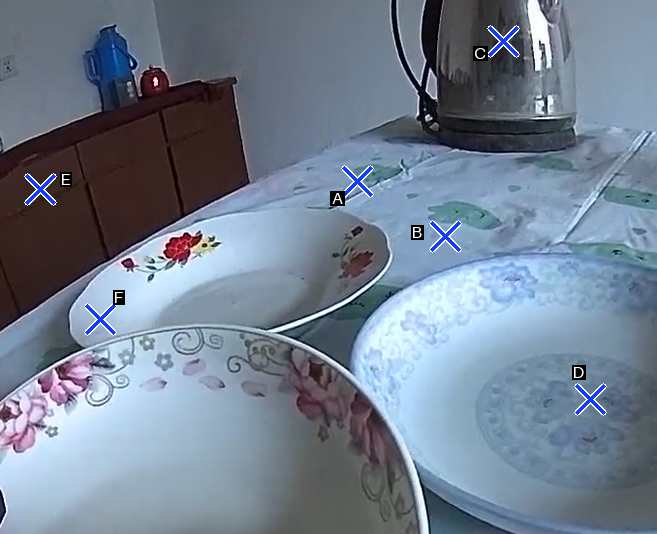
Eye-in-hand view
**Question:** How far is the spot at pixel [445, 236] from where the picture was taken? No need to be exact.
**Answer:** It's about 391 mm away.

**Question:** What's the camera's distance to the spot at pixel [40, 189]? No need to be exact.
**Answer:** Estimated at 1813 mm.

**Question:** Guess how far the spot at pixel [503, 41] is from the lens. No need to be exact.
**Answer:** It's roughly 584 mm from the lens.

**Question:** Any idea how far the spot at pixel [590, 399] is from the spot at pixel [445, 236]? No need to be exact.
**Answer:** About 193 mm, straight-line.

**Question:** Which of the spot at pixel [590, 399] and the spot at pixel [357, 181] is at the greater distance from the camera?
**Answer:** I think the spot at pixel [357, 181].

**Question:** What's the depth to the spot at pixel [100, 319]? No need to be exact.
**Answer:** Estimated at 312 mm.

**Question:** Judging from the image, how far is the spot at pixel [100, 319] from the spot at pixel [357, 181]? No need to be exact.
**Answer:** Somewhere around 292 mm.

